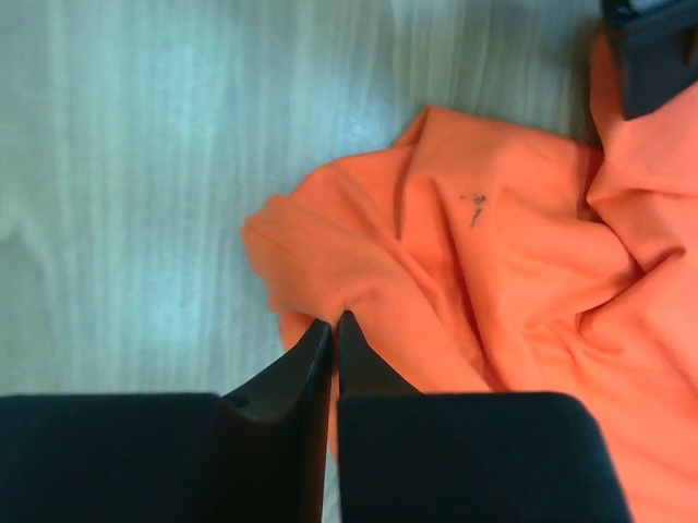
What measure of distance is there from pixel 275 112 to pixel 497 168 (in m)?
0.11

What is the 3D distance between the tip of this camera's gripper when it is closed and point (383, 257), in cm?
5.2

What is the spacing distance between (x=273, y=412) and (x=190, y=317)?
0.543 ft

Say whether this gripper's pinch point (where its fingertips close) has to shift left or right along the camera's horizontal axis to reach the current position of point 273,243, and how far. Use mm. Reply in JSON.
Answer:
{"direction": "left", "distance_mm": 29}

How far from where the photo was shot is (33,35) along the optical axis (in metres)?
0.19

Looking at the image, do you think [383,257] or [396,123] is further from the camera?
[396,123]

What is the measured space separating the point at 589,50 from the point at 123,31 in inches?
9.15

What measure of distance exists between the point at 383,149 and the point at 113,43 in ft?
0.43

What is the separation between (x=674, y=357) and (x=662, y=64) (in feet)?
0.51

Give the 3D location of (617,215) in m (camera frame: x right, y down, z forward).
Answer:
(0.135, -0.025, 0.216)

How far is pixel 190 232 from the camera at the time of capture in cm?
21.2

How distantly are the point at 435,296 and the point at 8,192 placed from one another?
206mm

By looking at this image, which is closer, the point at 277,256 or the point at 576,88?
the point at 277,256

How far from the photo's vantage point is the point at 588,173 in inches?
8.90

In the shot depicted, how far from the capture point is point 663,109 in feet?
0.66

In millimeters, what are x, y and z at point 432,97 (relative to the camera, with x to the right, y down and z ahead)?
(41, -85, 219)

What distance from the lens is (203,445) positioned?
1.32 inches

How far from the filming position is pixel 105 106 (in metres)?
0.20

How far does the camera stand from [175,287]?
0.21m

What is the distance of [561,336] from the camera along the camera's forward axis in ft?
0.77

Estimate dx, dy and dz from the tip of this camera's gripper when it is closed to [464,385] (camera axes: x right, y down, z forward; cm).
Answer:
(5.4, 3.3, 3.9)

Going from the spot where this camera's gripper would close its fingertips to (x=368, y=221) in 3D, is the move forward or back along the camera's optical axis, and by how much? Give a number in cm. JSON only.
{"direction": "forward", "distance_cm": 5.2}

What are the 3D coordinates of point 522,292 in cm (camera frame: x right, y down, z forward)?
(8.3, 1.3, 20.8)

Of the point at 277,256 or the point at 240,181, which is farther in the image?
the point at 240,181

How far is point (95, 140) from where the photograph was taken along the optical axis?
0.653 feet
